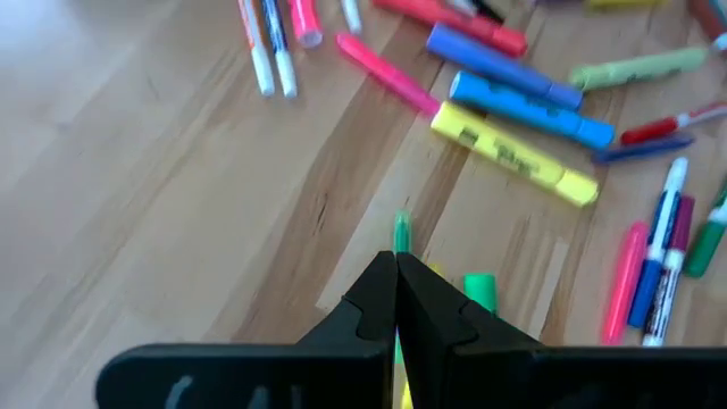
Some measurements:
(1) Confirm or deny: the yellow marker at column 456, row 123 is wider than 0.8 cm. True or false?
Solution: true
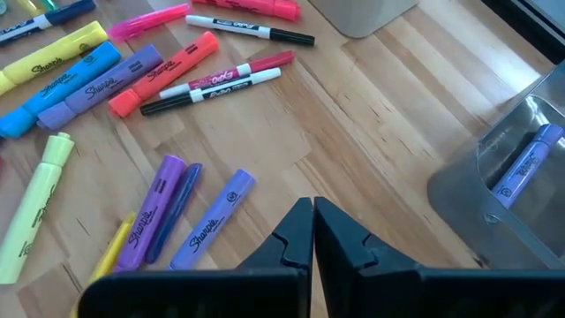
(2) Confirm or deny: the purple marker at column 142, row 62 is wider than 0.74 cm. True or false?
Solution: true
